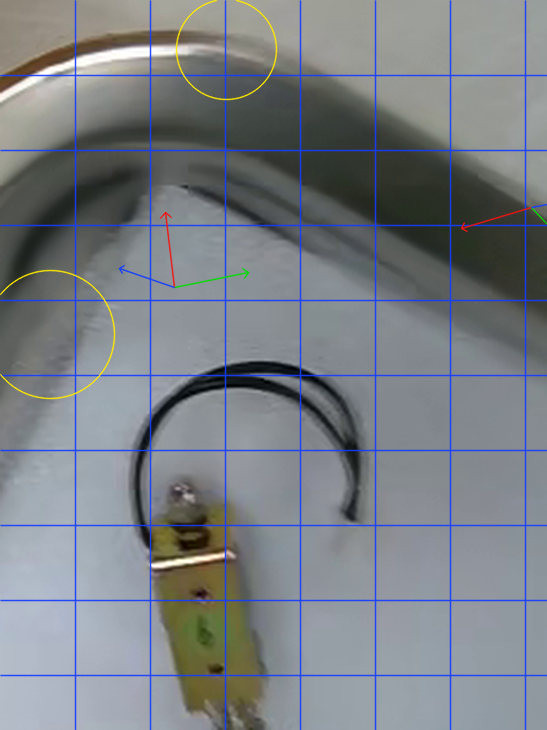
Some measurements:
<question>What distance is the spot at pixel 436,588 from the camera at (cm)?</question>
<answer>16.4</answer>
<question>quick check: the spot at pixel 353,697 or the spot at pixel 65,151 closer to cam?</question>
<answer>spot at pixel 65,151</answer>
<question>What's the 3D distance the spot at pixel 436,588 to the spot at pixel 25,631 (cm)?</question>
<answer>7.3</answer>
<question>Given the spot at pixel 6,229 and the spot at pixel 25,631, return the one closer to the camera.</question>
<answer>spot at pixel 6,229</answer>
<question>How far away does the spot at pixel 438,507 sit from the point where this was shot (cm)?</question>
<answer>15.9</answer>
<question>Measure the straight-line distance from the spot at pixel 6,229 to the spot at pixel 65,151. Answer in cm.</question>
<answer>1.4</answer>
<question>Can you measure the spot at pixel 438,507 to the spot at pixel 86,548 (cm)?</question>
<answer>6.0</answer>
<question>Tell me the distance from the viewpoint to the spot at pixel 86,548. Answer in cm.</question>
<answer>15.6</answer>
